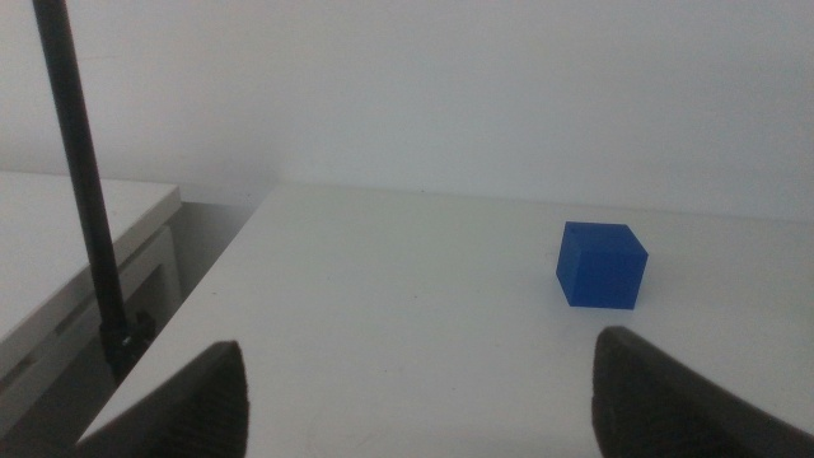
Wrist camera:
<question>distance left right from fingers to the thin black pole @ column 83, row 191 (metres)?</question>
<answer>Left by 0.249m</answer>
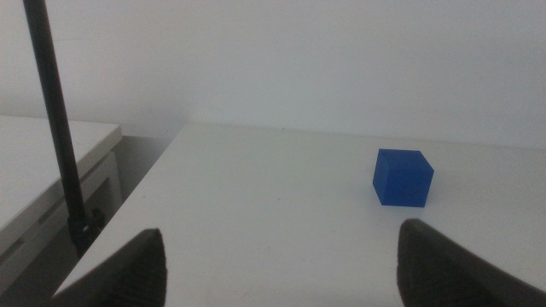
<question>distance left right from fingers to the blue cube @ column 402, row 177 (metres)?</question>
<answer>Right by 0.145m</answer>
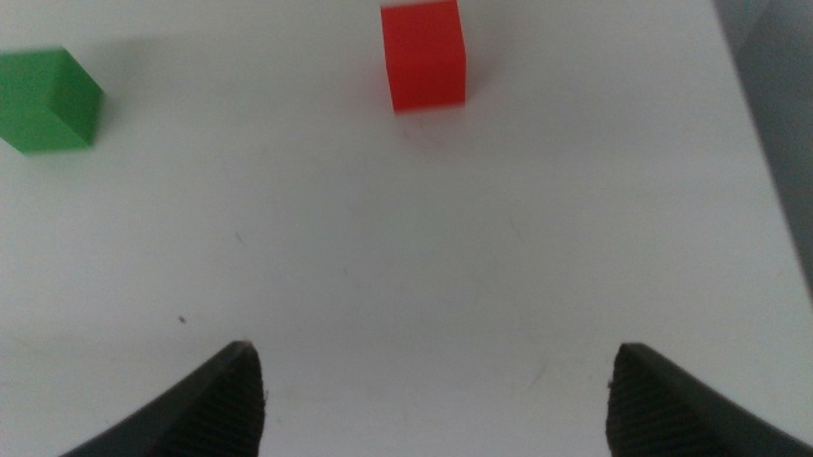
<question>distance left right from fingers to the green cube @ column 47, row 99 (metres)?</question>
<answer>Left by 0.234m</answer>
